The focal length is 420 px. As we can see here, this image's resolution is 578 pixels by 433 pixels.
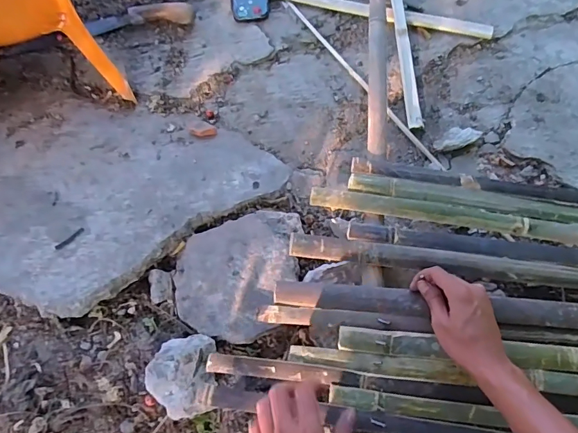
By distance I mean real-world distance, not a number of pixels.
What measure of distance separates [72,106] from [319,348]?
0.72m

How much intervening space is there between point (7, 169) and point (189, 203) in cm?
35.0

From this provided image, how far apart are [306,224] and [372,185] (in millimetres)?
134

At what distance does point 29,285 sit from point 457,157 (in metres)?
0.73

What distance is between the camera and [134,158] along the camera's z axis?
0.80 metres

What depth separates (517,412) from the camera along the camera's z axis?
409mm

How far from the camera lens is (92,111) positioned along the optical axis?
0.90 meters

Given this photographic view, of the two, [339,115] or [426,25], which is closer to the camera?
[339,115]

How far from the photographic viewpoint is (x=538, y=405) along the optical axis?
0.41 meters

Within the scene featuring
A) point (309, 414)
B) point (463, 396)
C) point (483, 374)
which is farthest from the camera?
point (463, 396)

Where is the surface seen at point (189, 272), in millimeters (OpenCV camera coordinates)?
(-157, 89, 683)

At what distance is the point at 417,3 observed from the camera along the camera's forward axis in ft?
3.26

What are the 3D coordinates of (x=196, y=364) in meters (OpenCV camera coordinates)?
(-0.124, 0.201, 0.580)

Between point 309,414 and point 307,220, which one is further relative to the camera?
point 307,220

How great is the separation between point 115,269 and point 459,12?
912 mm

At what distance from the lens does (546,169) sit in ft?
2.40

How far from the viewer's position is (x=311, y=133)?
32.82 inches

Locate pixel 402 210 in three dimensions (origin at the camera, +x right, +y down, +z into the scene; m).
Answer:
(0.171, -0.009, 0.627)

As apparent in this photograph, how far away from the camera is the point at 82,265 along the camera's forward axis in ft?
2.17

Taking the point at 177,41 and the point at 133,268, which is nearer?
the point at 133,268

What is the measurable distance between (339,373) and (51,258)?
468 mm

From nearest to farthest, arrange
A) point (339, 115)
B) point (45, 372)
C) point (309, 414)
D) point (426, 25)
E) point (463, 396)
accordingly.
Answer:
point (309, 414) → point (463, 396) → point (45, 372) → point (339, 115) → point (426, 25)

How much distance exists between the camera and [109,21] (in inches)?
40.53
